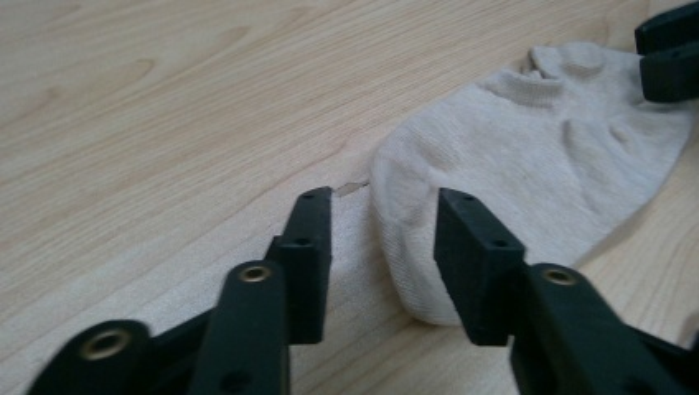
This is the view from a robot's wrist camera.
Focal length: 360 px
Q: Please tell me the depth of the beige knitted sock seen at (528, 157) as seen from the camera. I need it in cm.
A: The beige knitted sock seen at (528, 157) sits about 13.8 cm away.
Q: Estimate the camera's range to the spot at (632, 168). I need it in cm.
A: It's 14.2 cm away.
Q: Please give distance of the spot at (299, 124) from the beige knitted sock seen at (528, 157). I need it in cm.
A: Somewhere around 9.4 cm.
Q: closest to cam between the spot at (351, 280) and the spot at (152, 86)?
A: The nearer one is the spot at (351, 280).
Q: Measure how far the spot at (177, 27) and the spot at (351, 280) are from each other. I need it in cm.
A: Approximately 16.3 cm.
